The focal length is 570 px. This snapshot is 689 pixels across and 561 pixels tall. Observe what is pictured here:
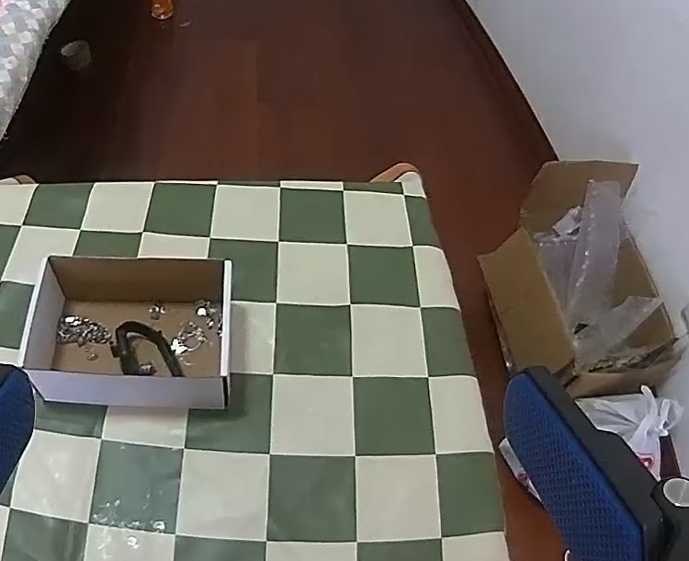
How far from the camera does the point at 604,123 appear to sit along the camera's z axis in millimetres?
1135

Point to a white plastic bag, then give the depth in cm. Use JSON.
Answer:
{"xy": [645, 425], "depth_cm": 74.8}

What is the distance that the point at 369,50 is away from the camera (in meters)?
1.656

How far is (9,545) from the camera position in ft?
1.277

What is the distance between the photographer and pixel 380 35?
67.62 inches

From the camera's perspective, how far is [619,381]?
87.4 cm

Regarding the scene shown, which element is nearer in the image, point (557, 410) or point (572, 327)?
point (557, 410)

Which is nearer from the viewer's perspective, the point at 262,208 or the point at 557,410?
the point at 557,410

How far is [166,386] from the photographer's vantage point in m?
0.454

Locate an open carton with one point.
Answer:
(565,291)

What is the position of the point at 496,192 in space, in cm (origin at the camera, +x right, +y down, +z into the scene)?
(38.4, -21.1, 137.5)

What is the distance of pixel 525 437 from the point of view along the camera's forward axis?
10.8 cm

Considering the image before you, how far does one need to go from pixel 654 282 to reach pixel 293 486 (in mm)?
850

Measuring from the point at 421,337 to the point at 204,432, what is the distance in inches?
9.22

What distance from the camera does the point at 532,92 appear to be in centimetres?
144.5

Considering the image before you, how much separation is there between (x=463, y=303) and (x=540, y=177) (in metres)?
0.322

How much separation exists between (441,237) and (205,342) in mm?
825

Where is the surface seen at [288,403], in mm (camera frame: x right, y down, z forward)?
(-50, 114, 517)

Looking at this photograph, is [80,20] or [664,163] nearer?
[664,163]
